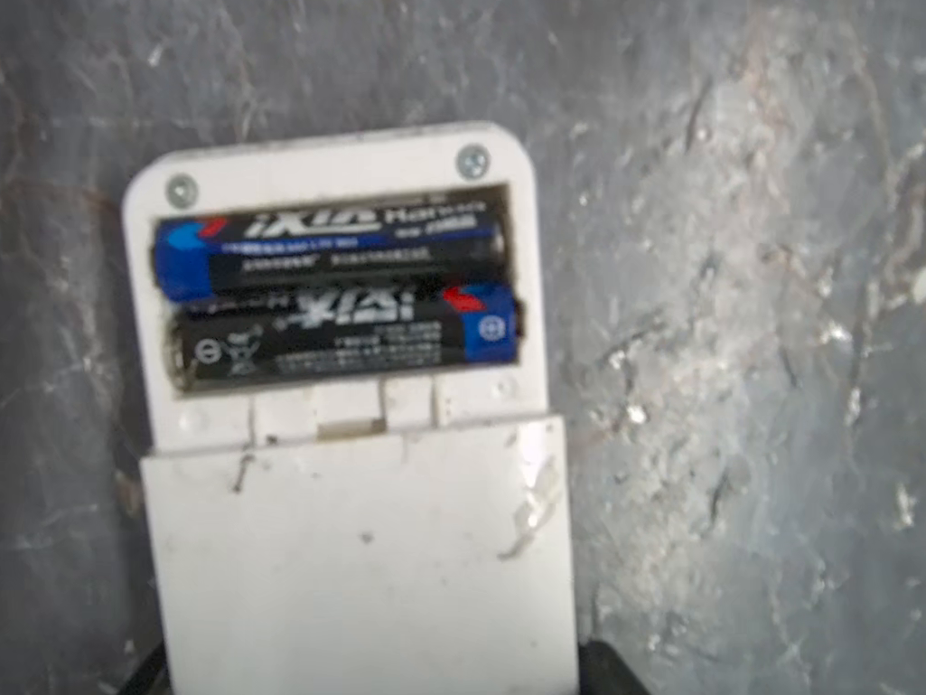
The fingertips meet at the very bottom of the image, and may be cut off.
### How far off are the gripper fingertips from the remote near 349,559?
About 0.029 metres

